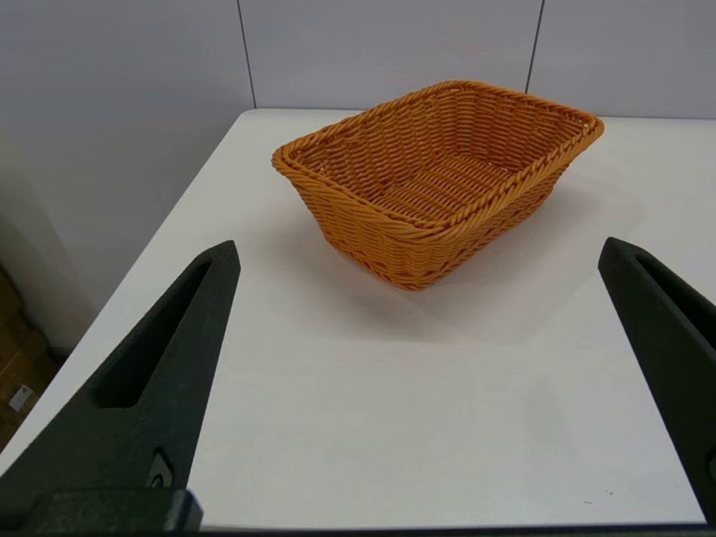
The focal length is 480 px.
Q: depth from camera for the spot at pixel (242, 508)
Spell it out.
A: eleven inches
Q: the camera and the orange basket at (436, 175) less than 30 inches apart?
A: yes
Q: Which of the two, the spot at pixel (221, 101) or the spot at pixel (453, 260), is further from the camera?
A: the spot at pixel (221, 101)
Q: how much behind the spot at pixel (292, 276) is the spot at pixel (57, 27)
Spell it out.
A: ten inches
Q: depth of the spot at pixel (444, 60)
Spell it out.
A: twenty-six inches
